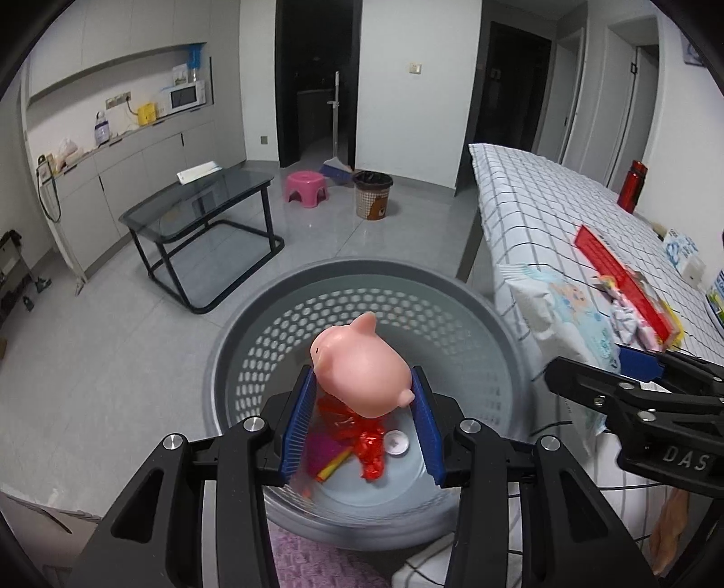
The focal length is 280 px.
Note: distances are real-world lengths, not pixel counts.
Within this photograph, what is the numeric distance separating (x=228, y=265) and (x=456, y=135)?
192.7cm

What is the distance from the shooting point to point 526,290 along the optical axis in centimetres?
12.1

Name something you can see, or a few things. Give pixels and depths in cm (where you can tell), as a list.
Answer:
- grey perforated basket (254, 335): 25.1 cm
- checked cloth (534, 199): 42.0 cm
- pink stool (307, 187): 179.1 cm
- brown bin (372, 195): 164.7 cm
- pink pig toy (362, 367): 10.8 cm
- glass table (199, 204)

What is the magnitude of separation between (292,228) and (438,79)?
63.00 inches

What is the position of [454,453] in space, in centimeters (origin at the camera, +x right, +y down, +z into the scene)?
(2.6, 4.2, 6.6)

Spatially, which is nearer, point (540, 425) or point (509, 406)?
point (540, 425)

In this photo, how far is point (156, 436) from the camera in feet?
2.395

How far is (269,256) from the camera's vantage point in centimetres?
143.9

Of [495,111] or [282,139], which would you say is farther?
[495,111]

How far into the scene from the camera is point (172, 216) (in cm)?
95.8

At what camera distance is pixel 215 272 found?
1.355 metres

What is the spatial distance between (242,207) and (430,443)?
2174 millimetres

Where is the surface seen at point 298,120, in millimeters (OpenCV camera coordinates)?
(-677, -1917, 2399)

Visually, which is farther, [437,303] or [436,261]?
[436,261]

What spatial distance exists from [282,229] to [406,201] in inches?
37.89

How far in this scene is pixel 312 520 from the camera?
121 mm

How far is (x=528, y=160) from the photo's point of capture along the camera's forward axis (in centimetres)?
68.8

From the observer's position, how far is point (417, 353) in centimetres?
34.6
